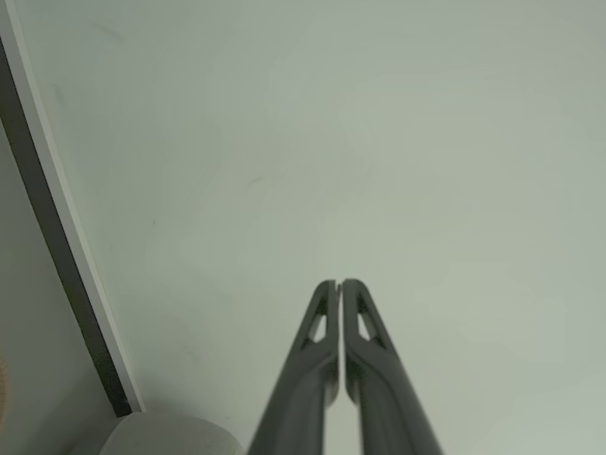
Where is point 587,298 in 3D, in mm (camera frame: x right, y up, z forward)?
(522, -128, 652)

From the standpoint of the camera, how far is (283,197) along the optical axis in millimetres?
642

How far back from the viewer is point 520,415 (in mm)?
787

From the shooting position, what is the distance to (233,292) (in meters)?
0.731

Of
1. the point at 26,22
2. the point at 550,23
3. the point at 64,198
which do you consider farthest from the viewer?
the point at 64,198

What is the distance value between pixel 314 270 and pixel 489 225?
0.311 metres

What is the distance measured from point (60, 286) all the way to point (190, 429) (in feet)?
1.199

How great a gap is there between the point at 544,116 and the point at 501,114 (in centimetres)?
6.2

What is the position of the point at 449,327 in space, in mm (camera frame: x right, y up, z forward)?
(285, -193, 713)

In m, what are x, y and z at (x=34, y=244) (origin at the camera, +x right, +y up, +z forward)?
(-0.456, -0.030, 0.678)

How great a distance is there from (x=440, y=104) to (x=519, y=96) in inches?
4.37

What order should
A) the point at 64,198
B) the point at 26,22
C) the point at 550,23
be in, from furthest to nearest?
1. the point at 64,198
2. the point at 26,22
3. the point at 550,23

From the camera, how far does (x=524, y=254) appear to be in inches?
25.00

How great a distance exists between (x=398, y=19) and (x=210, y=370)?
734 millimetres

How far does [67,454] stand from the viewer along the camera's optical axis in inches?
27.39

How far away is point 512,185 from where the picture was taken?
591 mm

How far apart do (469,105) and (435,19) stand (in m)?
0.125

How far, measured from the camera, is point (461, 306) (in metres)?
0.691

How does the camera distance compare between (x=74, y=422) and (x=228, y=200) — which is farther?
(x=74, y=422)

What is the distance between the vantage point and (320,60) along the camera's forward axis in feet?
1.813

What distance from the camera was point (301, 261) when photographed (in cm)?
68.9
